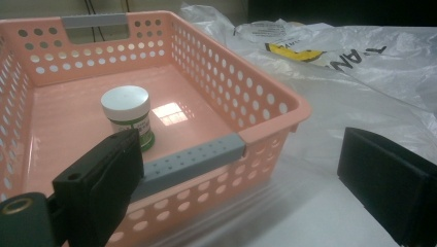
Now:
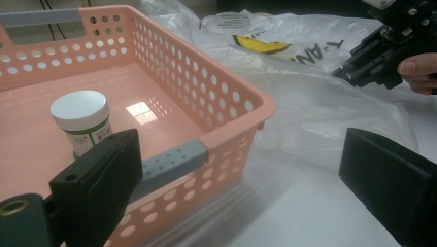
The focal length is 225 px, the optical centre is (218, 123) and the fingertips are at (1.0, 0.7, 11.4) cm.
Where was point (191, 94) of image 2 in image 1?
[224, 95]
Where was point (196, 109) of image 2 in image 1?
[228, 110]
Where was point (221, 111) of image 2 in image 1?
[253, 113]
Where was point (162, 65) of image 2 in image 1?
[197, 67]
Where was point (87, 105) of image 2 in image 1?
[132, 98]
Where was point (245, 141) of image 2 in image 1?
[277, 142]
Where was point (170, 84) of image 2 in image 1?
[204, 86]
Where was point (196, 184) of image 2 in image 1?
[227, 179]
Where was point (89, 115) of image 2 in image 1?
[134, 107]
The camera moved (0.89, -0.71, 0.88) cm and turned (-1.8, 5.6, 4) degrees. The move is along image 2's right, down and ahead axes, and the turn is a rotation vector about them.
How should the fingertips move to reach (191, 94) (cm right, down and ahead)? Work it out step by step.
In image 1: (224, 95)
Lens distortion: small
With the camera's turn undone = (224, 95) rotated by (1.8, -5.6, -4) degrees = (200, 88)
Parallax in x = 200 - 191 = 9 px, too small to triangulate
Depth by eye ≈ 24.2 cm
Right of the camera = (x - centre x) * depth / focal length = (191 - 218) * 24.2 / 225 = -2.9 cm
Down from the camera = (y - centre y) * depth / focal length = (94 - 123) * 24.2 / 225 = -3.1 cm
From the fingertips = (right, down, depth) - fingertips = (-2.9, -3.1, 24.2) - (1.0, 0.7, 11.4) = (-3.9, -3.8, 12.8) cm
Between the fingers? no
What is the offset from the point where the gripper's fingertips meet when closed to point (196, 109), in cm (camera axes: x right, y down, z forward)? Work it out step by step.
In image 1: (228, 110)
Lens distortion: small
With the camera's turn undone = (228, 110) rotated by (1.8, -5.6, -4) degrees = (205, 103)
Parallax in x = 205 - 196 = 9 px, too small to triangulate
Depth by eye ≈ 24.3 cm
Right of the camera = (x - centre x) * depth / focal length = (196 - 218) * 24.3 / 225 = -2.4 cm
Down from the camera = (y - centre y) * depth / focal length = (109 - 123) * 24.3 / 225 = -1.5 cm
From the fingertips = (right, down, depth) - fingertips = (-2.4, -1.5, 24.3) - (1.0, 0.7, 11.4) = (-3.4, -2.2, 12.9) cm
Between the fingers? no
